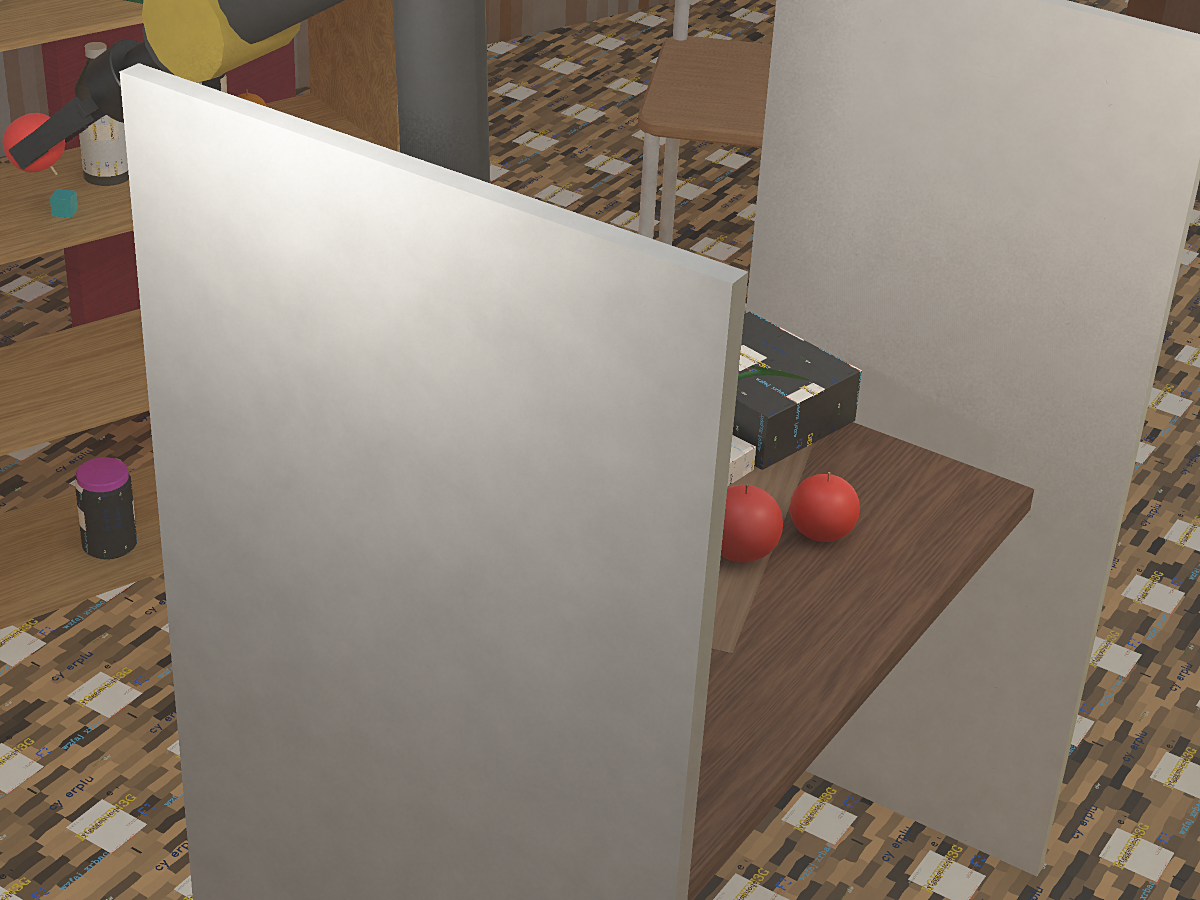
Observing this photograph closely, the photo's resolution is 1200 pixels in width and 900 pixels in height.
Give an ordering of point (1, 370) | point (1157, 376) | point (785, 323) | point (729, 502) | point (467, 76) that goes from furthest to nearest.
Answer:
point (1157, 376) > point (1, 370) > point (785, 323) > point (729, 502) > point (467, 76)

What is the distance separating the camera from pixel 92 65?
1.981 meters

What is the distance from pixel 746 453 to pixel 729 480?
0.107 ft

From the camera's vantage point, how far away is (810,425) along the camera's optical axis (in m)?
2.144

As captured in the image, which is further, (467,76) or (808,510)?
(808,510)

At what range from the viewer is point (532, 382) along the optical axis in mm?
1419

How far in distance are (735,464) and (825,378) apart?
14.9 cm

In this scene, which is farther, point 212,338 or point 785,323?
point 785,323

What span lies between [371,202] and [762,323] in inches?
34.66

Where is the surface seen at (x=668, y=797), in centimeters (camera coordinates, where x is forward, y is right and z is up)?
(153.3, 5.1, -25.9)

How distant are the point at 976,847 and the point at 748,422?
98.0 cm

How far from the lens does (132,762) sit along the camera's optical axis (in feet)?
9.455

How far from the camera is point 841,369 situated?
2168 mm

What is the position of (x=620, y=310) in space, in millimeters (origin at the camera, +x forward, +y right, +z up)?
(1346, 13, 91)

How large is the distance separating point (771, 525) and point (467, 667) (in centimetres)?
45.1

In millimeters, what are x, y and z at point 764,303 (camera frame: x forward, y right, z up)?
(2600, 208, 185)

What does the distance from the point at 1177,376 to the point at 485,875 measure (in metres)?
2.544

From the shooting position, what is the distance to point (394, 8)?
1693 millimetres

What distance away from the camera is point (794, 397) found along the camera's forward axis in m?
2.117

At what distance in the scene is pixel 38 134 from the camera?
2012mm

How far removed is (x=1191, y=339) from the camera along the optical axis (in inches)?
158.24

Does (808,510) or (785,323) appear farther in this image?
(785,323)

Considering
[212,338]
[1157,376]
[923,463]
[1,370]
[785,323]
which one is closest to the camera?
[212,338]
